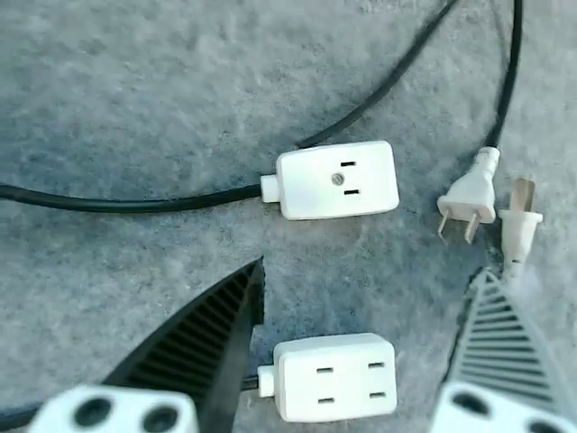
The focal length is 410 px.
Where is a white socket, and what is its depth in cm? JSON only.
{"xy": [329, 378], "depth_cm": 16.2}
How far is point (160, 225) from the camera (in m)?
0.202
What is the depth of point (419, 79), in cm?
22.0
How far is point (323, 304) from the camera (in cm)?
19.1
